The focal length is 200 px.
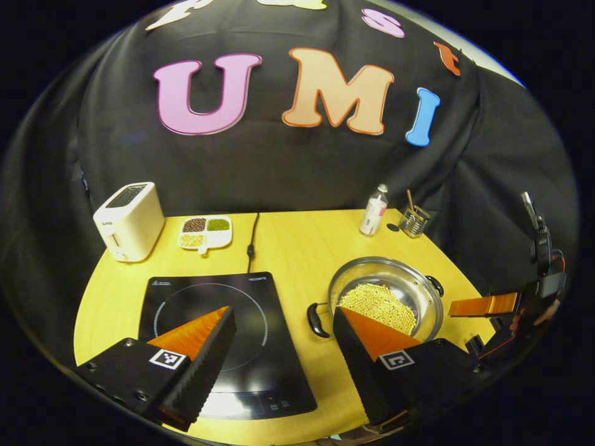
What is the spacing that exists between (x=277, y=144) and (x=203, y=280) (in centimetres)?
42.9

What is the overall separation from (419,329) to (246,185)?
61.1 cm

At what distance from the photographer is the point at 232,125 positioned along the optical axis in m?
0.444

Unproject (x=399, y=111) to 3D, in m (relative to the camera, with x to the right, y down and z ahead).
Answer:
(0.338, -0.409, 0.483)

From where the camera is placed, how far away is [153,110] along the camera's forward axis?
0.351 meters

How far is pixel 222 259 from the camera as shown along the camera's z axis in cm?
44.0

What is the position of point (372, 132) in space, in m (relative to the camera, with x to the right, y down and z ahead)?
(0.236, -0.320, 0.526)

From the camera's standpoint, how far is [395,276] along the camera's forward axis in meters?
0.404

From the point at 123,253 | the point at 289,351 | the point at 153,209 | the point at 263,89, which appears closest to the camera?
the point at 289,351

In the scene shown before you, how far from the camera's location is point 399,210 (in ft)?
2.639

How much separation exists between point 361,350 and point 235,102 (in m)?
0.572

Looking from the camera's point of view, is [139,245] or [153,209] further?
[153,209]

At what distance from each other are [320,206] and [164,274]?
21.17 inches

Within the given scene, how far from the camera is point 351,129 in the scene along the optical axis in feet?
1.684

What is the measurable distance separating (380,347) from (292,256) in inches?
16.45

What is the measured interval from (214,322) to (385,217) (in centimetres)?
77.2

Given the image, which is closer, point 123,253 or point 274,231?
point 123,253

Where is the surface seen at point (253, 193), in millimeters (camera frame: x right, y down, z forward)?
(-134, -104, 594)

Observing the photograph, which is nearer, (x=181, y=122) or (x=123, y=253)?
(x=123, y=253)

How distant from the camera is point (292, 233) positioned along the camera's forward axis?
574mm

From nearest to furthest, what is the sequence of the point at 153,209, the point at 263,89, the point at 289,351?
the point at 289,351 < the point at 263,89 < the point at 153,209

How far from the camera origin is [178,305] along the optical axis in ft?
0.885

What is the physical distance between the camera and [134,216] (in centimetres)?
34.3
